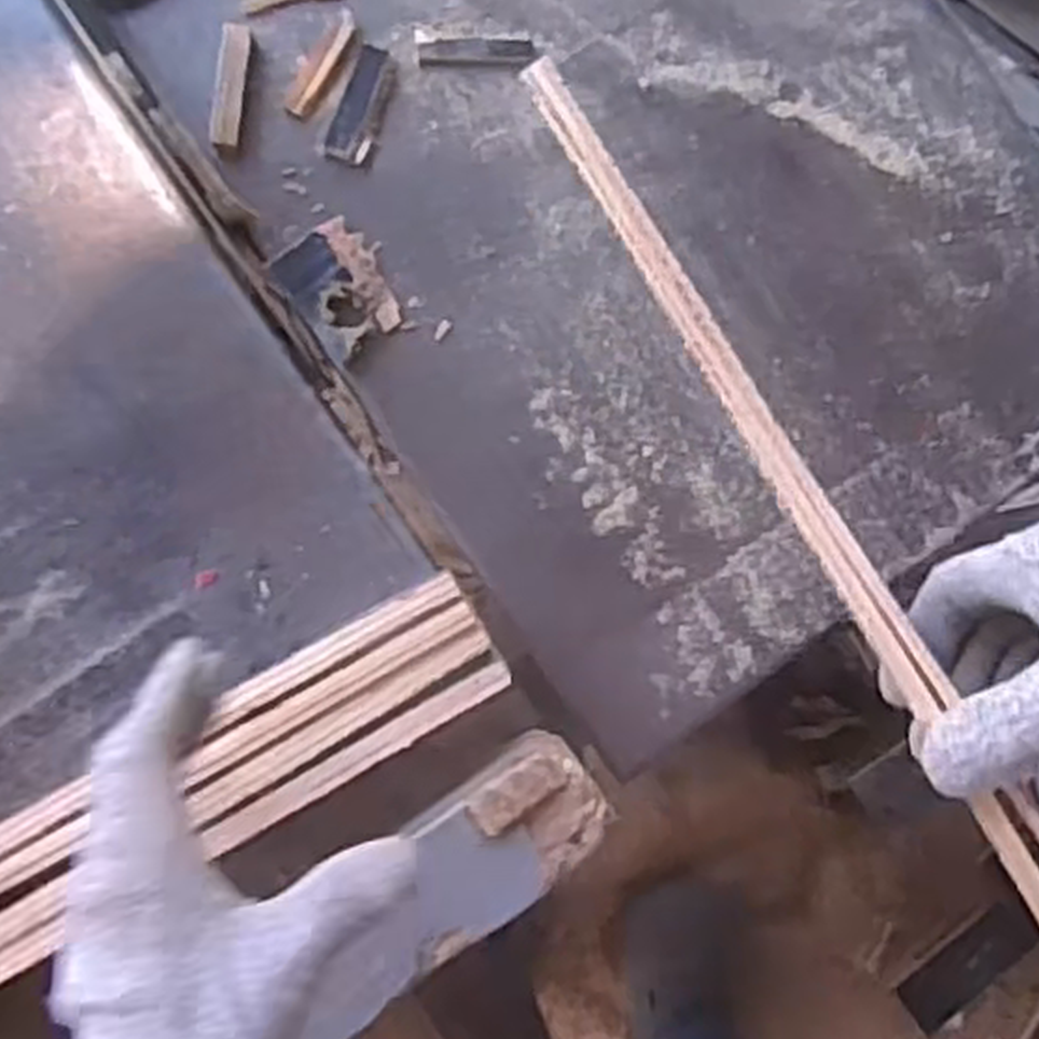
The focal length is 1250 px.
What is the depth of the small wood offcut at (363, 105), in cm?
64.8
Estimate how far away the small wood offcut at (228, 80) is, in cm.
63.2
